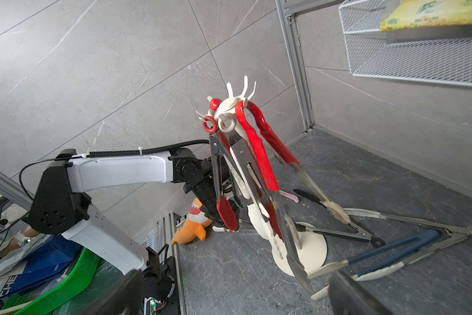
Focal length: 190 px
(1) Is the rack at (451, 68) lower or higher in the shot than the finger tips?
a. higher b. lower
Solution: a.
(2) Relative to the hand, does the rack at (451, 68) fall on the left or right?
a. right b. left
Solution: a.
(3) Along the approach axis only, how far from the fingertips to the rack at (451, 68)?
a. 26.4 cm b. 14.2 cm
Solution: a.
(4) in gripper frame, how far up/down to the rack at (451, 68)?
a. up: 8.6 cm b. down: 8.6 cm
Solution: a.
